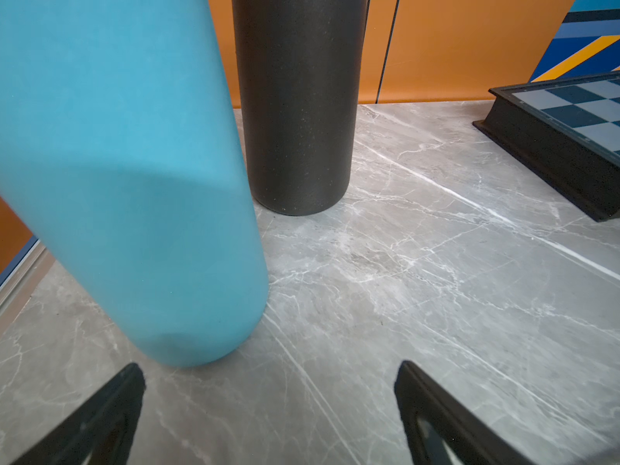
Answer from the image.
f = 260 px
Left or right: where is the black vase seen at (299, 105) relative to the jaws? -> right
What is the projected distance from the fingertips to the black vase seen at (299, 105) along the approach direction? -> approx. 12.0 cm
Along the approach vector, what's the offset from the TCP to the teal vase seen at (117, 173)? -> approx. 0.8 cm
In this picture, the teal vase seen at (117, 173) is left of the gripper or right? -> left
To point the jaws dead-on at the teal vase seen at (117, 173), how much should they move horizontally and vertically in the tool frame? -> left: 4.2 cm; up: 6.8 cm
